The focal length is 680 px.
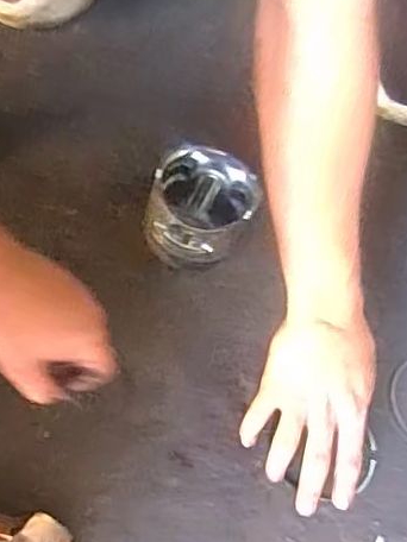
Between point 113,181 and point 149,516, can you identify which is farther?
point 113,181

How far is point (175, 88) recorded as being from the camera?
2.547 feet

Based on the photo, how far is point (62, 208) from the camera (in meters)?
0.672

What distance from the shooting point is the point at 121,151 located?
2.377 ft

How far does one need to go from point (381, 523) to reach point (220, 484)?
144 mm

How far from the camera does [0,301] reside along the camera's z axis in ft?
1.501

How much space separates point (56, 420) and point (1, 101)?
36.3 centimetres

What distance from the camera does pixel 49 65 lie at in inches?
30.26

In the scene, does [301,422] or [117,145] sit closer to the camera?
[301,422]

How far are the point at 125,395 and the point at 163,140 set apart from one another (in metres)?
0.288

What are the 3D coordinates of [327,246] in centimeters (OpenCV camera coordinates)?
(8.7, -1.6, 51.1)

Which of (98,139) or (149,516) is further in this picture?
(98,139)

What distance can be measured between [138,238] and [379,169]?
0.954 feet

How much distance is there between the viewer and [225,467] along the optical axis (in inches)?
23.27

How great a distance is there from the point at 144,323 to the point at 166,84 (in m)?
0.293

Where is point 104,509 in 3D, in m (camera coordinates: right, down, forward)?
(-0.084, 0.202, 0.551)

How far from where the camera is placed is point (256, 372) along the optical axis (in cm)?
63.6

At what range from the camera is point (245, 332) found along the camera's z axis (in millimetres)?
652

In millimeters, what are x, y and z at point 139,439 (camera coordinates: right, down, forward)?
(-57, 149, 584)

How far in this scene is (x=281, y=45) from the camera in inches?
17.23

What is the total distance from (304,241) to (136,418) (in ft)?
0.707
